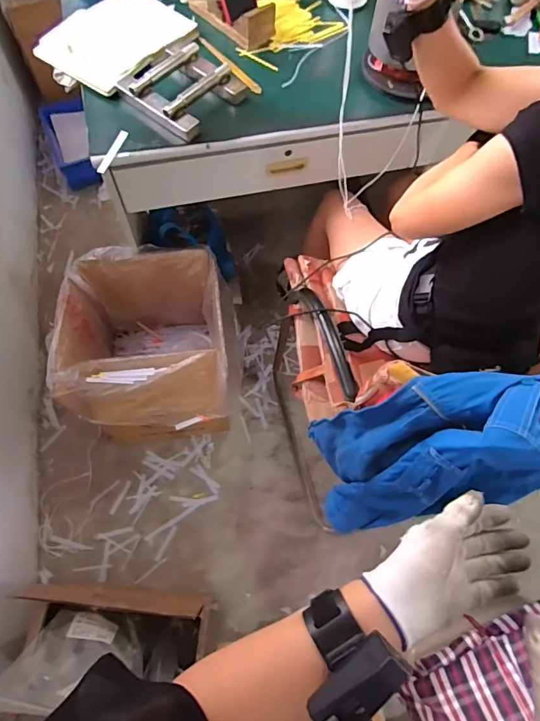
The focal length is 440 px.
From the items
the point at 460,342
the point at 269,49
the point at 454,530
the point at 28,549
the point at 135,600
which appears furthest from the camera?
the point at 28,549

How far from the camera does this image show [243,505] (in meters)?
1.403

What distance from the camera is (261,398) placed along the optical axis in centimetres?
154.0

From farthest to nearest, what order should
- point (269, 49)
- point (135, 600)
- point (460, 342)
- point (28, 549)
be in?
point (28, 549) → point (269, 49) → point (135, 600) → point (460, 342)

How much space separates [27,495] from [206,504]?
55.2 cm

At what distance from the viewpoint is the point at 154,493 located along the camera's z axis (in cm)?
139.1

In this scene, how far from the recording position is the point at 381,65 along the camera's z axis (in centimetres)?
100.6

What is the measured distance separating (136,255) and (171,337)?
1.112 feet

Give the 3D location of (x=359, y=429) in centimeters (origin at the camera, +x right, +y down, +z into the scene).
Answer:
(14.7, 11.5, 71.3)

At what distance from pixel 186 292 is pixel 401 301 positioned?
644mm

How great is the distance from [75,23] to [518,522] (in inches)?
72.86

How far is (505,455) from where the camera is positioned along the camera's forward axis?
49.8 cm

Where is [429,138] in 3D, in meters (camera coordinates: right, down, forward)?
(0.386, -0.535, 1.102)

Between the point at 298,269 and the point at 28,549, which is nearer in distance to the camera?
the point at 298,269

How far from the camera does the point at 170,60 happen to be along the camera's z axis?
97.0 centimetres

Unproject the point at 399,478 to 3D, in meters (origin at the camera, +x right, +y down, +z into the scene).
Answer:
(0.188, 0.173, 0.629)

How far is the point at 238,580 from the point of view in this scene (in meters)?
1.342

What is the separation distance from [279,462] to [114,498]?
55.1 centimetres

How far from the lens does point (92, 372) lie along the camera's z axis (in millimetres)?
1097

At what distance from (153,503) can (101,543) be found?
0.643ft

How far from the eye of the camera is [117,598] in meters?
0.969

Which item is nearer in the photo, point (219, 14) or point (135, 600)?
point (135, 600)

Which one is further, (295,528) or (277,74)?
(295,528)
